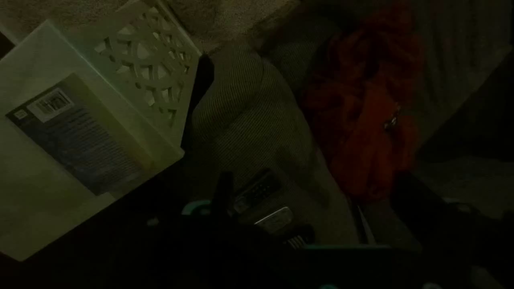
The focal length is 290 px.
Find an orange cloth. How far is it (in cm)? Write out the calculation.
Pixel: (359, 89)
Endpoints: (352, 196), (366, 21)
Span in the image = sqrt((366 - 352)^2 + (196 - 21)^2) = 176 px
True span ≈ 46.3 cm
Depth = focal length * true span / span in the image = 290 * 46.3 / 176 = 76.3 cm
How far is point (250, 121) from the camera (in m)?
0.626
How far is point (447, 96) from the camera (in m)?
0.892
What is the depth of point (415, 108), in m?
0.902
